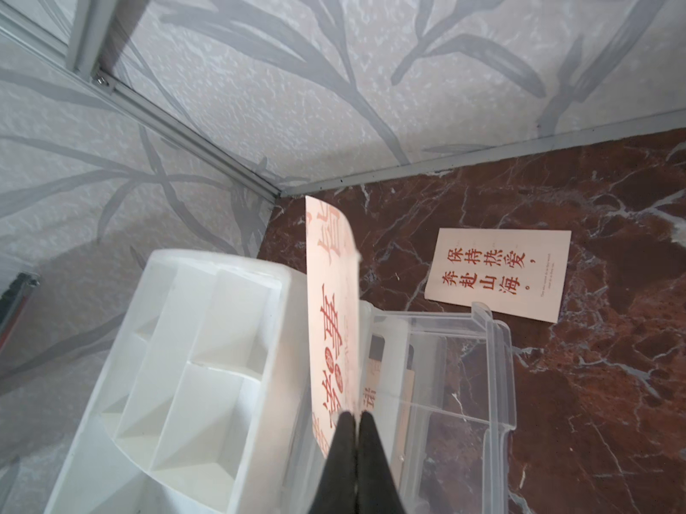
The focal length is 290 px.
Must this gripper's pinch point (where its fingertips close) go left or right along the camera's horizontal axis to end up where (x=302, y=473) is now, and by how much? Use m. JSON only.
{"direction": "left", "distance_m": 0.032}

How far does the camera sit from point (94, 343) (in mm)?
543

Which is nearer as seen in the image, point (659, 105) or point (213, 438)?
point (213, 438)

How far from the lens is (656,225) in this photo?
0.247m

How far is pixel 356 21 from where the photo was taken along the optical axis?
0.309 metres

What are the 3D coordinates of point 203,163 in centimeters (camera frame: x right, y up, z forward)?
(-30.7, 19.4, 65.5)

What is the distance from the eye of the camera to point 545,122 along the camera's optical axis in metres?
0.342

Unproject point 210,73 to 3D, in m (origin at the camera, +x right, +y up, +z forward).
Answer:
(-0.197, 0.258, 0.443)

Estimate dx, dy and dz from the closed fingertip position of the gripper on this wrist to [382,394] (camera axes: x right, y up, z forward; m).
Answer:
(0.034, -0.073, 0.183)

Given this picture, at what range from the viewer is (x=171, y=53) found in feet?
1.408

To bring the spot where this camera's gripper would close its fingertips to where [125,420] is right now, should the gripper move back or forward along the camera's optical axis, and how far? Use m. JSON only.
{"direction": "forward", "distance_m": 0.119}

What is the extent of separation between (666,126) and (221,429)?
46.8 centimetres

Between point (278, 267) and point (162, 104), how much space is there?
546mm

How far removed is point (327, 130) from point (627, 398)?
478mm

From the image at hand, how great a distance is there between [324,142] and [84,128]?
41.5 centimetres

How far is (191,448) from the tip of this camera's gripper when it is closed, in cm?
16.2

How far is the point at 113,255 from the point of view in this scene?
556 mm

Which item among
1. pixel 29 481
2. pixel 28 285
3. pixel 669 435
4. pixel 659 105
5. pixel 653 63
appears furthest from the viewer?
pixel 29 481

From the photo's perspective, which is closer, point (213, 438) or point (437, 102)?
point (213, 438)

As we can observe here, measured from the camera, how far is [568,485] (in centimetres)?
23.1

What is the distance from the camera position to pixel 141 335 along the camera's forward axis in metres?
0.257

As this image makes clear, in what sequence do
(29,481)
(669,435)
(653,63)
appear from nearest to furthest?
(669,435), (653,63), (29,481)

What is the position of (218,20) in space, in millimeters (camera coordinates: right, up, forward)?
(-151, 268, 358)

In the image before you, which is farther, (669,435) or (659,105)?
(659,105)

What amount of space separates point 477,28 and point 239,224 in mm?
600

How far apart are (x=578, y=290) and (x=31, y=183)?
765mm

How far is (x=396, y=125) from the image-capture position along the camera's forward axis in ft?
1.400
